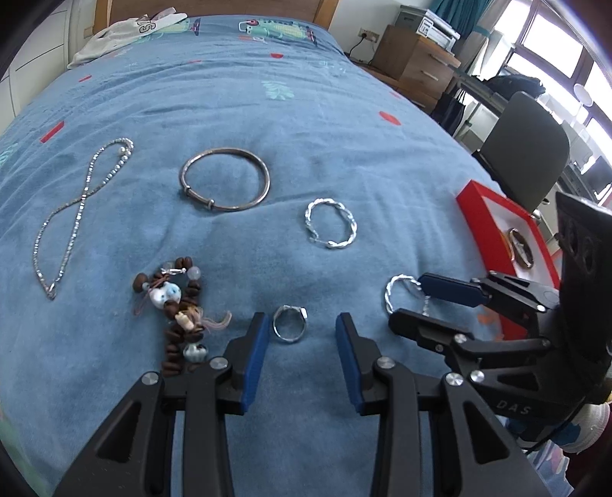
Input: If I'm looking through this camera, how far away is the spot at pixel column 289, row 297?
(A) 2.8 cm (B) 12.9 cm (C) 4.6 cm (D) 7.7 cm
Output: (B)
Input: I want to know how far the spot at pixel column 158, row 140 is from the camera.
(A) 23.9 cm (B) 16.6 cm
Output: (B)
Input: Now determine: the spot at pixel column 240, row 156 or the spot at pixel column 365, row 425, which is farther from the camera?
(A) the spot at pixel column 365, row 425 (B) the spot at pixel column 240, row 156
Output: (B)
Input: I want to know how far the spot at pixel column 382, row 252 is from the camera.
(A) 9.9 cm (B) 16.3 cm
Output: (B)
Input: Camera distance of the spot at pixel column 422, row 129?
(A) 69.6 cm (B) 37.3 cm (C) 20.0 cm
Output: (B)
